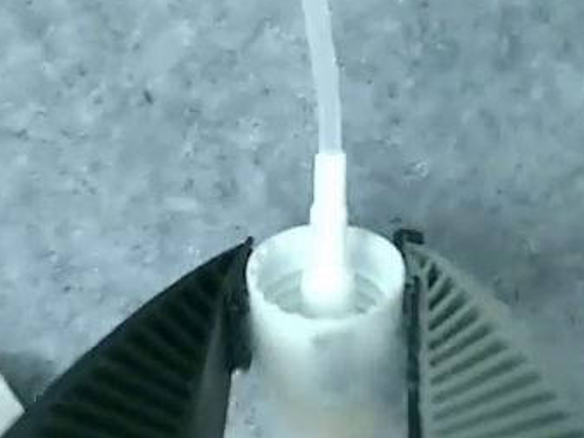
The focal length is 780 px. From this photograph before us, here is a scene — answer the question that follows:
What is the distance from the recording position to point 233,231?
14.5 cm

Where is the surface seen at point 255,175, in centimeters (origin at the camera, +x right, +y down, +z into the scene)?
(-0.6, -0.8, 13.8)

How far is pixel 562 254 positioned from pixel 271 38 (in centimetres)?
7.3

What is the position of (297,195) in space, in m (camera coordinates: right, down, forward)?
(0.001, -0.004, 0.141)

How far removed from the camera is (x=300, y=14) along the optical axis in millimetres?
122

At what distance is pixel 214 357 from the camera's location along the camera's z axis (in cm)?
11.1

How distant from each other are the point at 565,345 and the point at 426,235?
45 mm

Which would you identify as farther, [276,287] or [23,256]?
[23,256]

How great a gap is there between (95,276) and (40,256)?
1.1 cm

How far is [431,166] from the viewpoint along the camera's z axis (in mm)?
140

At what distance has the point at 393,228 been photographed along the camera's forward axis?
0.147 metres

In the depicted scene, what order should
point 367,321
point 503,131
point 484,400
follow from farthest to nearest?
point 503,131 > point 367,321 > point 484,400

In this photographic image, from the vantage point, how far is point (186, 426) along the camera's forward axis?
0.096 metres

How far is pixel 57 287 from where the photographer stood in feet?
0.490

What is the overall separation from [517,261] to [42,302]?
3.63 inches

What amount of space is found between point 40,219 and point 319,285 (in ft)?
0.180

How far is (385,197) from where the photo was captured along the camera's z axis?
14.3 cm

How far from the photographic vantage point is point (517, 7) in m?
0.124

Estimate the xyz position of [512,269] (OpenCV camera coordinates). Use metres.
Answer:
(0.044, 0.010, 0.155)

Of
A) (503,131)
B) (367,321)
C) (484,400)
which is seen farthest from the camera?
(503,131)

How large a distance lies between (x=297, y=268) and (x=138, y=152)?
0.035 m

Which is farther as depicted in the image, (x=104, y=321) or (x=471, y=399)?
(x=104, y=321)

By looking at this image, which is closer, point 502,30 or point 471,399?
point 471,399
